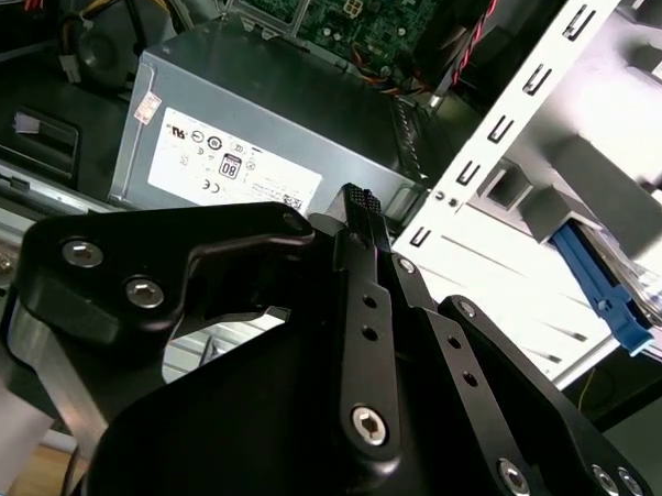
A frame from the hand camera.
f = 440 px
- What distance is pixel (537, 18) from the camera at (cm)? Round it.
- approx. 16 centimetres
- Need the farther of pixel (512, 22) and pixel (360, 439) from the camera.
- pixel (512, 22)
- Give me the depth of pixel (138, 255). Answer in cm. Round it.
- approx. 8 centimetres
